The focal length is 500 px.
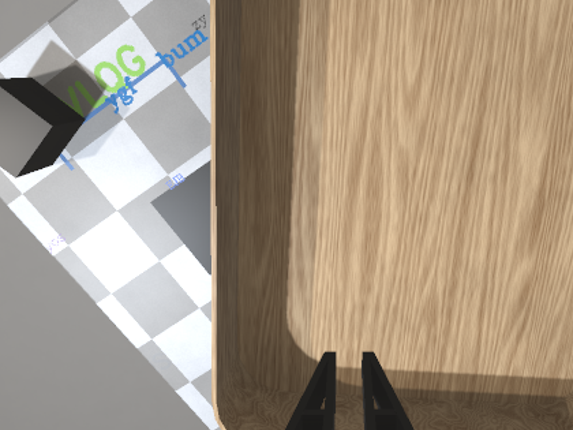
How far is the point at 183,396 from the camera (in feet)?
0.990

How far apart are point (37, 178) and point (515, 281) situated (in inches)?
10.02

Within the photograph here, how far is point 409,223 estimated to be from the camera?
0.256 meters

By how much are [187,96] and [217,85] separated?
5.8 centimetres

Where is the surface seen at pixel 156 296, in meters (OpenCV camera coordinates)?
(-0.070, 0.045, 0.285)

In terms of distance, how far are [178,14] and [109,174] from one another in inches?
3.39

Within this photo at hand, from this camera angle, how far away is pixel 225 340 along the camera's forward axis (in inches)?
9.87

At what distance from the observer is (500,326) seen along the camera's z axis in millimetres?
267

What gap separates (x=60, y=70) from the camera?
0.835ft

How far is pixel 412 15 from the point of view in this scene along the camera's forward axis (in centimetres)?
22.7

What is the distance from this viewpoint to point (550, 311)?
26.2 centimetres

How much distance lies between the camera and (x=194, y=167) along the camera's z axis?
10.30 inches

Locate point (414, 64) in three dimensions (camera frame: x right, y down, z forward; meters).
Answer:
(0.061, -0.071, 0.233)
